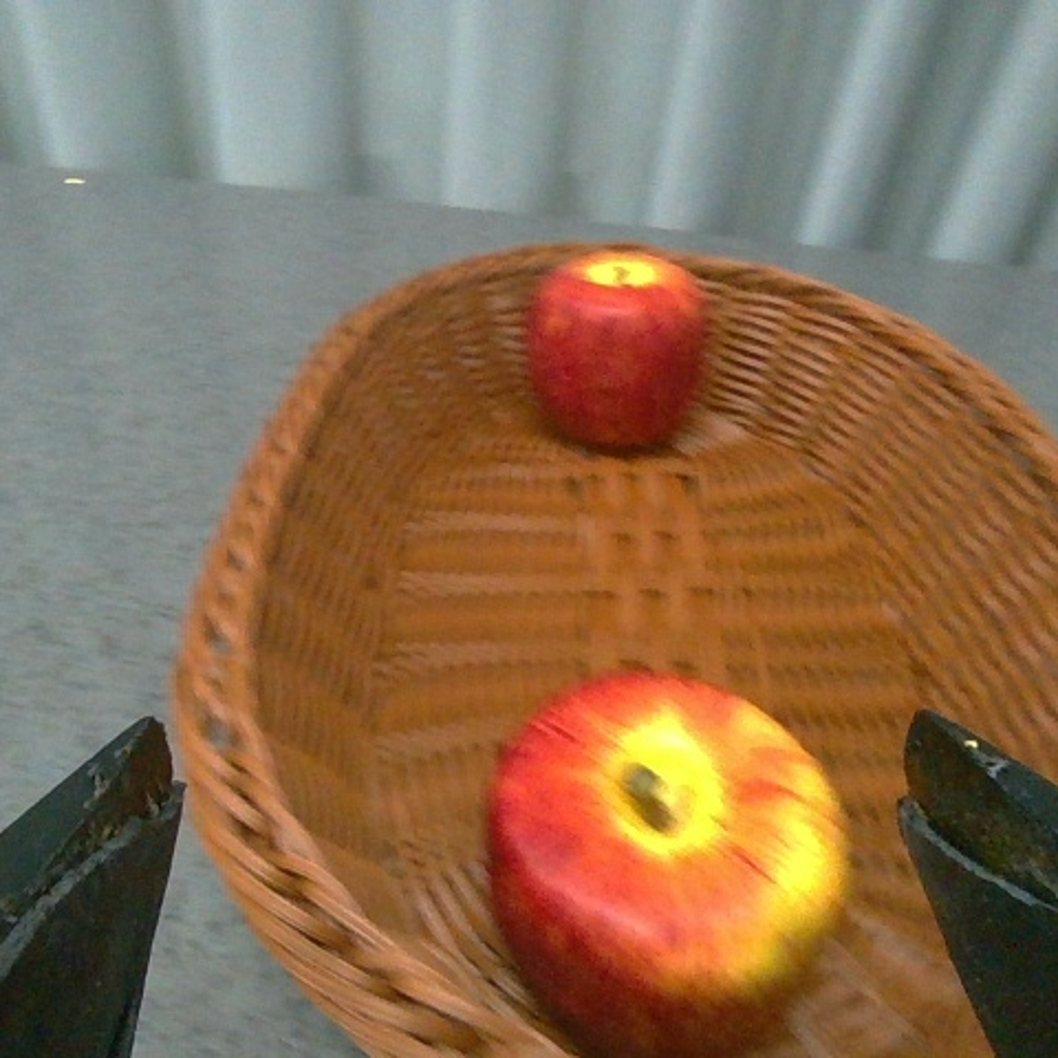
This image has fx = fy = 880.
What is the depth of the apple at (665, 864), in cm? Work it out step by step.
Actual size ≈ 6.4 cm
Edges: (488, 864), (847, 864)
Apparent size = 847 - 488 = 359 px
Depth = focal length * actual size / apparent size = 880 * 6.4 / 359 = 15.7 cm
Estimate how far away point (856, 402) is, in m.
0.338
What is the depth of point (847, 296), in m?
0.346
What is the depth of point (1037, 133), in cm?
52.9
